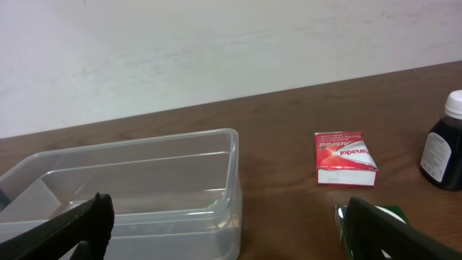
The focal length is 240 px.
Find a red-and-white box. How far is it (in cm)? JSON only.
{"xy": [345, 165], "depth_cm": 29.4}
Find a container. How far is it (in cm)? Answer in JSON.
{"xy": [167, 176], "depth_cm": 33.4}
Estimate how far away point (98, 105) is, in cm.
63.9
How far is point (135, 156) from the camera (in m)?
0.317
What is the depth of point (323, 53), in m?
0.562
